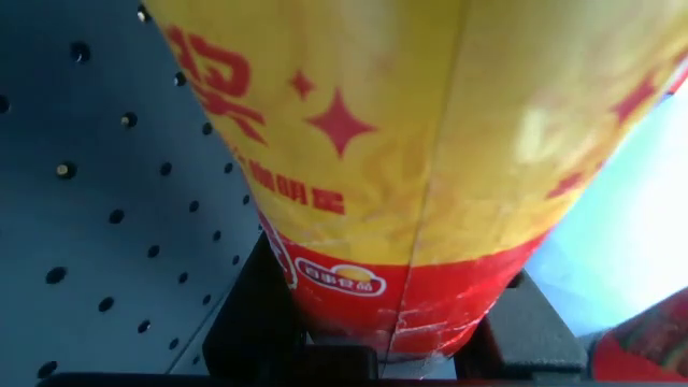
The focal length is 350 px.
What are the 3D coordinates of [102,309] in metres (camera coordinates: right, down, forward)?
(-0.090, 0.041, 0.129)

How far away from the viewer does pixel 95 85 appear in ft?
0.34

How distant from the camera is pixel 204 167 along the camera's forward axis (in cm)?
15.3

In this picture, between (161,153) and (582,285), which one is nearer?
(161,153)

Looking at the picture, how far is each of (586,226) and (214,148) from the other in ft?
0.90

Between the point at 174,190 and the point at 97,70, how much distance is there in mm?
52

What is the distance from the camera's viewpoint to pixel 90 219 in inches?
4.50

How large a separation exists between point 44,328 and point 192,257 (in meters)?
0.06

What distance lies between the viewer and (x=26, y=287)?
10.3cm

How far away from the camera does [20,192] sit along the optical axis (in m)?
0.10

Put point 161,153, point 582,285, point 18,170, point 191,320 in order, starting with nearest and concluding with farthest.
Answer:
point 18,170
point 161,153
point 191,320
point 582,285

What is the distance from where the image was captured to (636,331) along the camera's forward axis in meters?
0.19

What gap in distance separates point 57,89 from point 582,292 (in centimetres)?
29.1

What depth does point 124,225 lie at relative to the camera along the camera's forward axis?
4.96 inches

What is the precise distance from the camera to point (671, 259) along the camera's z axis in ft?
0.81

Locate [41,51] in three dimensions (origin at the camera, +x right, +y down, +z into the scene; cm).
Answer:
(-7.9, -3.9, 9.1)

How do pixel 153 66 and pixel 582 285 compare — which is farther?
pixel 582 285
